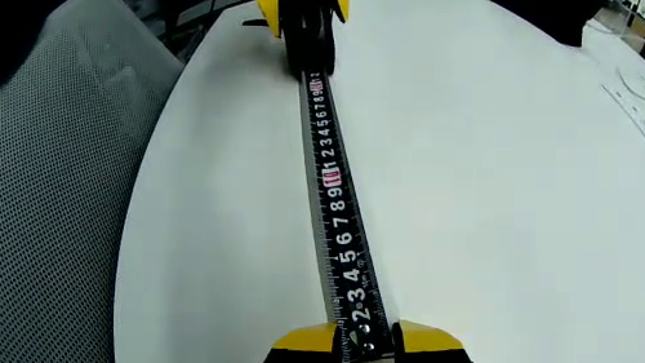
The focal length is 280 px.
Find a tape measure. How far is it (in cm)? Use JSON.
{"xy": [345, 260], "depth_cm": 13.7}
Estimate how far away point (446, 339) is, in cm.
8.6
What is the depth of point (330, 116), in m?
0.192
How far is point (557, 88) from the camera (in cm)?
24.2
